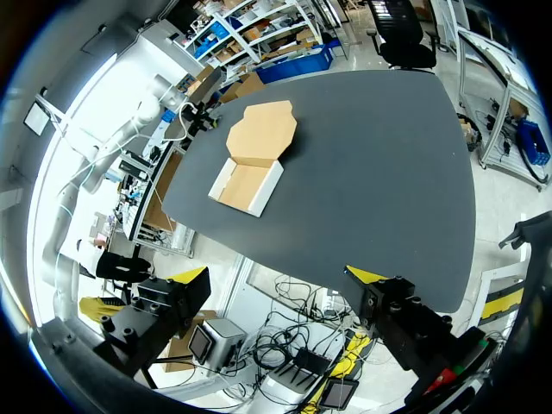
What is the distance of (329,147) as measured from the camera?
417 mm

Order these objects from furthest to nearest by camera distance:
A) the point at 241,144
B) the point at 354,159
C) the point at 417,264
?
the point at 241,144, the point at 354,159, the point at 417,264

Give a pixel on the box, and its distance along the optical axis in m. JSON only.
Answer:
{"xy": [254, 159], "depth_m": 0.493}

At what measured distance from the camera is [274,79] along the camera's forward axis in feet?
7.520

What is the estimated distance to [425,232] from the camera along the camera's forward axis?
24.0 cm

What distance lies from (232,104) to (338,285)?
3.151 feet

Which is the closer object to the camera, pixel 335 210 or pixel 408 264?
pixel 408 264

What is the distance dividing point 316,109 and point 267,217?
0.360 metres

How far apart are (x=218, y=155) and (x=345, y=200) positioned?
0.534 m

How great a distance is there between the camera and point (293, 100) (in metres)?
0.574

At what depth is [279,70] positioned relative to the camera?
208.2 centimetres

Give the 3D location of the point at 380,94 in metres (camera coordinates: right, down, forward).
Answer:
(0.300, -0.330, 0.391)

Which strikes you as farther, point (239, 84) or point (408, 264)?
point (239, 84)

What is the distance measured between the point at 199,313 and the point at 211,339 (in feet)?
1.218

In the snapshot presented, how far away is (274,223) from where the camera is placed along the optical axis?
0.415 metres

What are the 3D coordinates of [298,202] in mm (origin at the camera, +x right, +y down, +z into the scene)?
(46, -12, 403)

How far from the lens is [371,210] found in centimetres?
31.2

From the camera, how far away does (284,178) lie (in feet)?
1.482
